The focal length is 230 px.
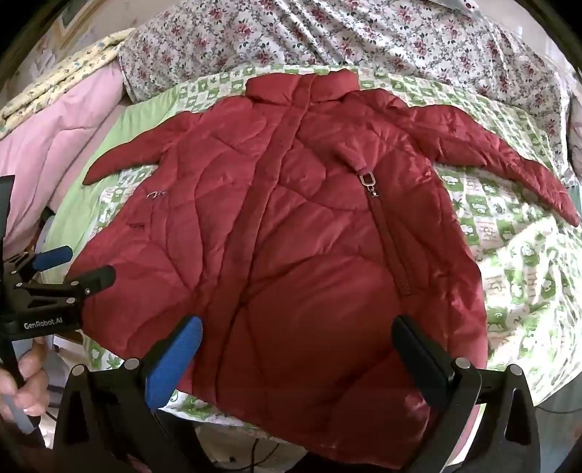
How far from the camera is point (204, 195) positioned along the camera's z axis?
11.66 inches

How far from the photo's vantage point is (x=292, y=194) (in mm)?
264

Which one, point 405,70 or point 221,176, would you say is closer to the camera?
point 221,176

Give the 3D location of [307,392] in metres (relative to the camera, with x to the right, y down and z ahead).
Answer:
(0.010, 0.101, 0.122)

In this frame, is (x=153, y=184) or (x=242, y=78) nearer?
(x=153, y=184)

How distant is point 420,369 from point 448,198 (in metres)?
0.190

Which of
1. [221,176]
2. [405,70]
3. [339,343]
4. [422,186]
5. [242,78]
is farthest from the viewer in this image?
[242,78]

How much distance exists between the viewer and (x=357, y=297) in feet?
0.511

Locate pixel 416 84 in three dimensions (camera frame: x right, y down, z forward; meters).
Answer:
(0.322, -0.406, 0.423)

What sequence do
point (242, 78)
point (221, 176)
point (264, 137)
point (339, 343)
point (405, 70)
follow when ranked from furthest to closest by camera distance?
point (242, 78) > point (405, 70) > point (264, 137) > point (221, 176) > point (339, 343)

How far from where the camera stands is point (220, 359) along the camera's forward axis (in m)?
0.176

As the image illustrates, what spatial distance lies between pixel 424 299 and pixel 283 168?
0.766 ft

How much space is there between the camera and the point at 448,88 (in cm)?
40.3

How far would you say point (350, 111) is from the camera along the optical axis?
1.176 ft

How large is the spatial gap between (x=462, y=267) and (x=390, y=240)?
0.075m

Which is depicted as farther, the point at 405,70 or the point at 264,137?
the point at 405,70

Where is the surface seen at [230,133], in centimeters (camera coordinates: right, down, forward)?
(-10.6, -18.2, 35.9)

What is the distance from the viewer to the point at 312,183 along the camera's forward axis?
26.8 centimetres

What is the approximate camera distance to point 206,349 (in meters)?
0.186

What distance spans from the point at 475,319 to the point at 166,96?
2.979 feet

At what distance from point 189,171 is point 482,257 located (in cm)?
42.2

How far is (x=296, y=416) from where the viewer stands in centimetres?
11.8

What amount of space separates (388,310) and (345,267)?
2.12 inches
